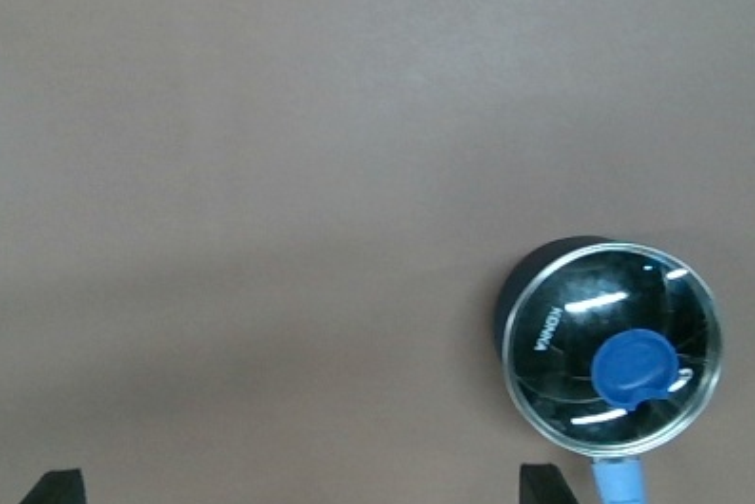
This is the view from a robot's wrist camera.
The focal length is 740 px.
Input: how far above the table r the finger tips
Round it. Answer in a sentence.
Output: The fingertips are 49 cm off the table.
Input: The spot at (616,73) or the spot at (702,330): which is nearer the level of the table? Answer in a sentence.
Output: Of the spot at (616,73) and the spot at (702,330), the spot at (616,73) is lower.
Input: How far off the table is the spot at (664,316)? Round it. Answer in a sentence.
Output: Relative to the table, the height of the spot at (664,316) is 9 cm.
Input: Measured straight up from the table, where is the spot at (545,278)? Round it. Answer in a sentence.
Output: Measured up from the table, the spot at (545,278) is at 9 cm.
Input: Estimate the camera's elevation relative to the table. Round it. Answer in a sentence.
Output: The lens's height over the table is 64 cm.
